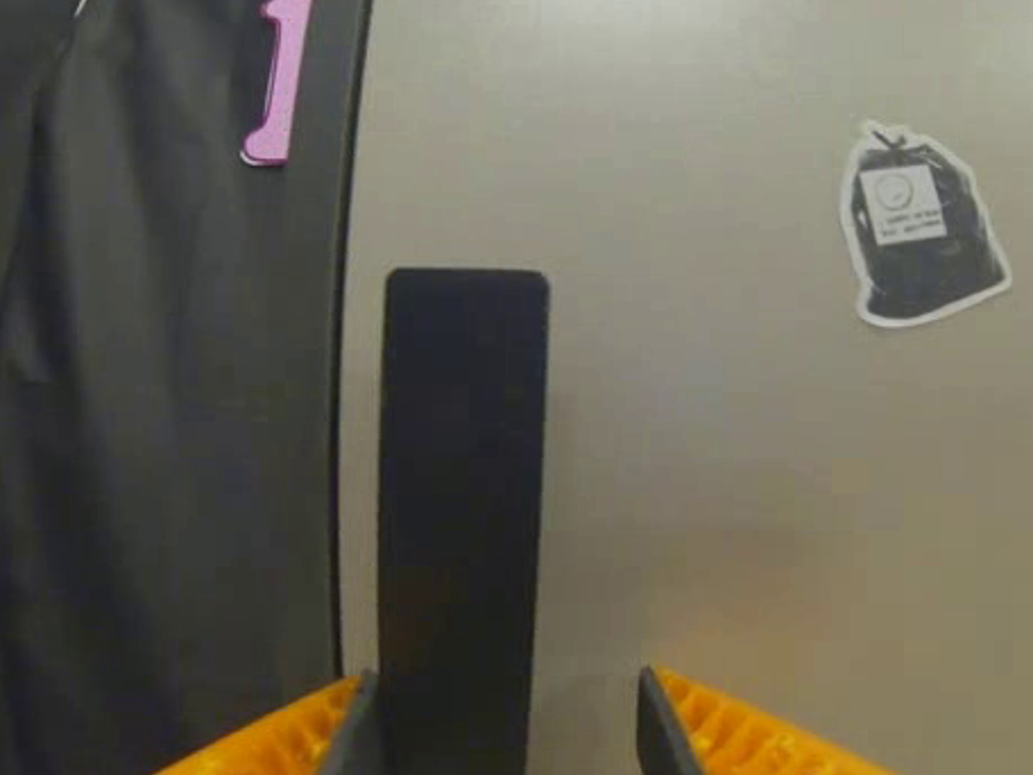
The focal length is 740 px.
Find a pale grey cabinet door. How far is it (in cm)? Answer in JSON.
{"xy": [868, 422], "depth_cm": 15.0}
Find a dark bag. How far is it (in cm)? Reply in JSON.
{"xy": [923, 225], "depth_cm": 15.1}
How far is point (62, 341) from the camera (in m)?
0.933
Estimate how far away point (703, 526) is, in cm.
15.2
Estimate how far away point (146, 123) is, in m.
1.019
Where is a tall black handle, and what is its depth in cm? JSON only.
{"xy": [463, 547], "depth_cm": 13.0}
